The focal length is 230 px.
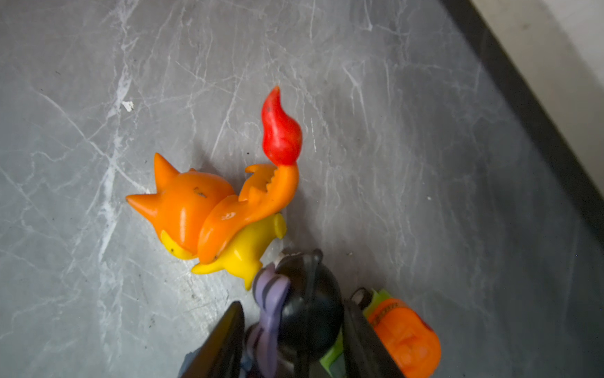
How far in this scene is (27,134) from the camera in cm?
13.4

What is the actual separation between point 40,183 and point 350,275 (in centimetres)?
18.8

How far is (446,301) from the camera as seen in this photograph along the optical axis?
5.09 inches

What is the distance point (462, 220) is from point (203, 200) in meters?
0.13

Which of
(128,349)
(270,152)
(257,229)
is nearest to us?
(270,152)

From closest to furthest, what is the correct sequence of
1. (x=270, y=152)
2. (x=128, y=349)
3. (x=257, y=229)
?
(x=270, y=152) → (x=257, y=229) → (x=128, y=349)

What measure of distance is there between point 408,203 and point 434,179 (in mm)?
19

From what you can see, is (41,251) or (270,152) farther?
(41,251)

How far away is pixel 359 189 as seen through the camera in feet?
0.44

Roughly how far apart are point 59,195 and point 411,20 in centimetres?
23.2

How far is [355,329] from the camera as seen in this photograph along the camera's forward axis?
0.257 ft

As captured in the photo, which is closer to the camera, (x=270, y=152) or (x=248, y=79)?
(x=270, y=152)

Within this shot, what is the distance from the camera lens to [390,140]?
13.5cm

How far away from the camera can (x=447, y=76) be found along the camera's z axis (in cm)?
13.7

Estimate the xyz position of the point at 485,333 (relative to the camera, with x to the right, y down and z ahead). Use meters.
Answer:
(0.095, 0.070, 0.128)

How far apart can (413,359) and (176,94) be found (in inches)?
6.69

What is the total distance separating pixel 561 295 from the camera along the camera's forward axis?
130mm

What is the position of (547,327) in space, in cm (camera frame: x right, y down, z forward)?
(12.6, 6.6, 12.9)

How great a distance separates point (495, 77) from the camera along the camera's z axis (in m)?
0.14

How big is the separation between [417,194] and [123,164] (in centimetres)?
17.1

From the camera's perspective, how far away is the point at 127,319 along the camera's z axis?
0.13 metres

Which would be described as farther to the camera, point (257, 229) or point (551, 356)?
point (551, 356)

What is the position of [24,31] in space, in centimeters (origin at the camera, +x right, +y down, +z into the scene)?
(-18.0, -9.5, 13.9)
